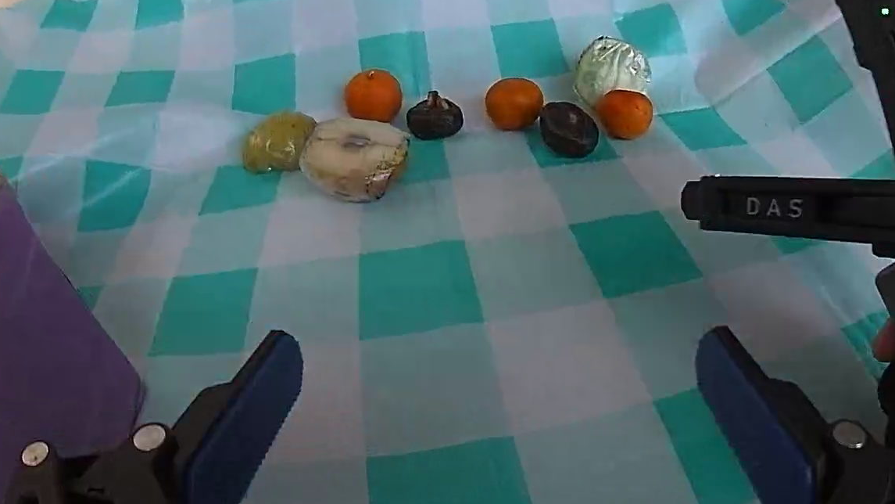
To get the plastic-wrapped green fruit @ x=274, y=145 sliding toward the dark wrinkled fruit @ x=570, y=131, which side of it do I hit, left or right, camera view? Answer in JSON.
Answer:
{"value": "left"}
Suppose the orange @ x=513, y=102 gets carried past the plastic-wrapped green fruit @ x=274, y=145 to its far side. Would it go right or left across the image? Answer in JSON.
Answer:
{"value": "left"}
